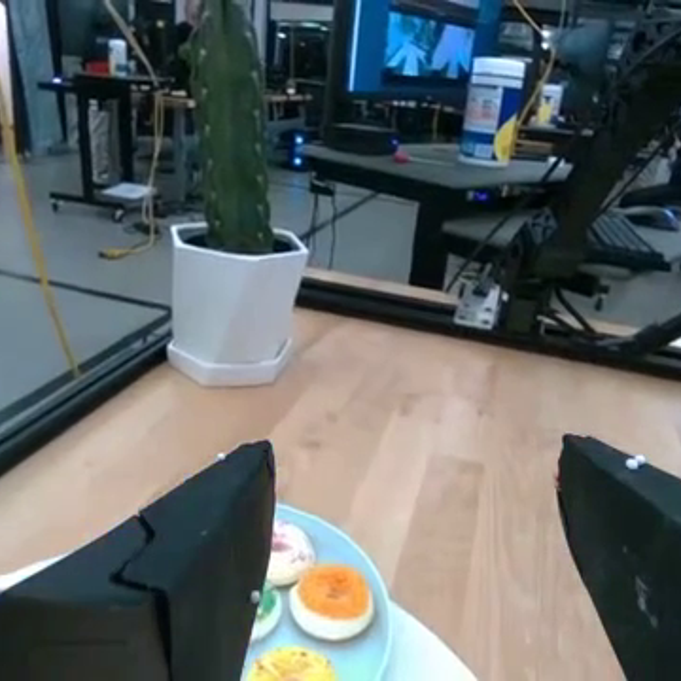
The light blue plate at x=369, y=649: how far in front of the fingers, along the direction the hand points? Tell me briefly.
Roughly 16.8 cm ahead of the tips.

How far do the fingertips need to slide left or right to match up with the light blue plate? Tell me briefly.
Roughly 0.3 cm to the left.

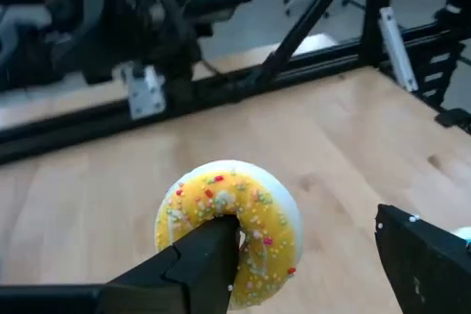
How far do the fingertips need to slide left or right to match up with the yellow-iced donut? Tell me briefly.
Roughly 2.5 cm to the left.

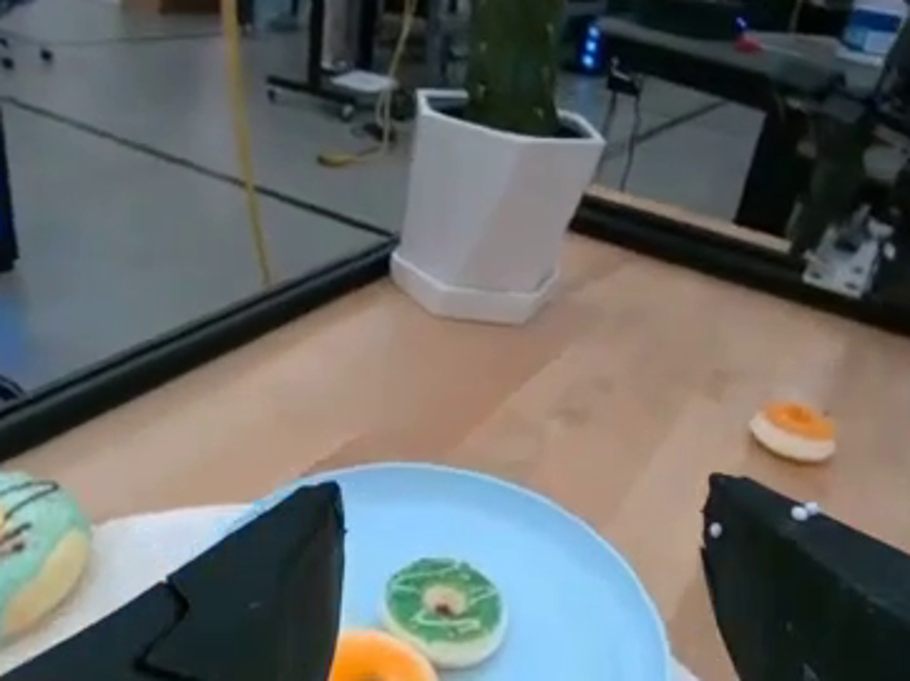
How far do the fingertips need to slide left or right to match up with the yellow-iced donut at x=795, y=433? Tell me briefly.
Roughly 19.9 cm to the right.

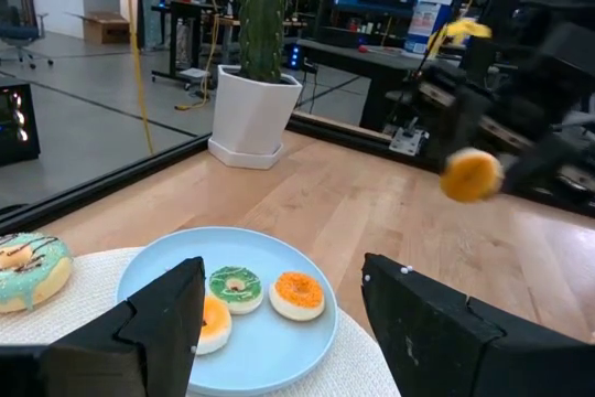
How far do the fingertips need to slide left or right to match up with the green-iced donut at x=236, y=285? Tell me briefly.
Roughly 2.1 cm to the left.

